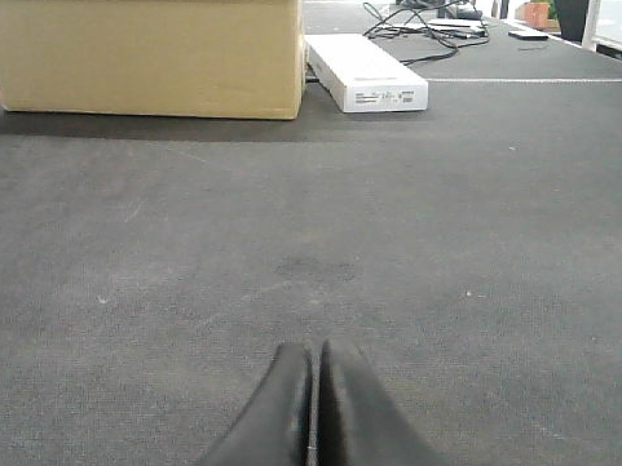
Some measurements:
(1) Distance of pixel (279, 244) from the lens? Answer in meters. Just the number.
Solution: 0.577
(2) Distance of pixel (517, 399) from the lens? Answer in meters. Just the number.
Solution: 0.382
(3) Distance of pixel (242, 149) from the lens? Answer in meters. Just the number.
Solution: 0.845
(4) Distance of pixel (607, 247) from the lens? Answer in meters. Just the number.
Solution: 0.574
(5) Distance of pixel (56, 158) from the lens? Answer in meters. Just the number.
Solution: 0.802
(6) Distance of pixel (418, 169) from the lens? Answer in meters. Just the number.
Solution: 0.772
